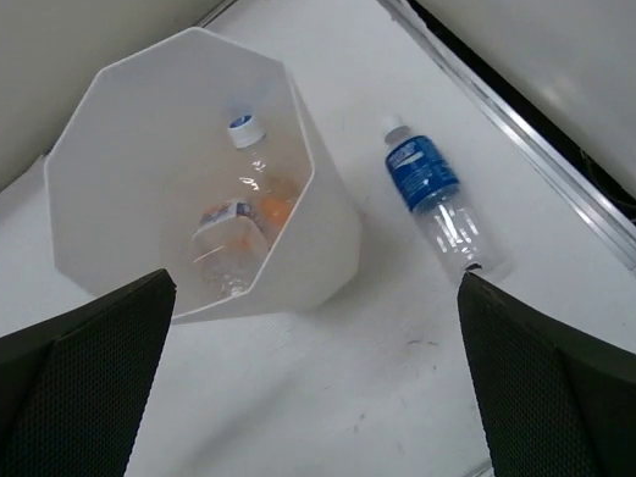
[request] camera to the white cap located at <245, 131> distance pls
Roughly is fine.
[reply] 45 centimeters
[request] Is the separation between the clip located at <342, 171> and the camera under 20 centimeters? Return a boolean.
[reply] clip not visible
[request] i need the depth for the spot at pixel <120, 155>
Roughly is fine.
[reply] 42 centimeters
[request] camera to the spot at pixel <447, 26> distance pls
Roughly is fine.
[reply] 64 centimeters
